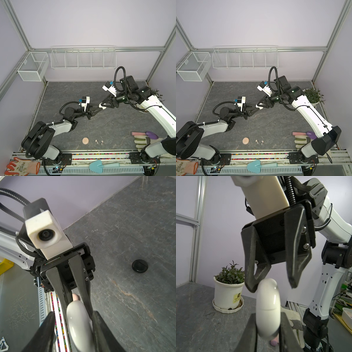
### what is distance of the case at (78, 320) to the camera
Answer in mm.
Roughly 98 millimeters.

### what is distance of the black round disc at (139, 265) to the camera
Answer in mm.
Roughly 391 millimeters.

### what is distance of the spot at (30, 318) to the camera
Answer in mm.
Roughly 474 millimeters.

### what is distance of the spot at (112, 285) to the camera
Answer in mm.
Roughly 414 millimeters.

### what is distance of the spot at (15, 278) to the camera
Answer in mm.
Roughly 633 millimeters.

### what is distance of the spot at (142, 239) to the camera
Answer in mm.
Roughly 449 millimeters.

### quick q: the spot at (164, 191) under 200 millimeters from the cam?
No.

### please estimate depth for the spot at (77, 322)
Answer in mm.
Roughly 98 millimeters.

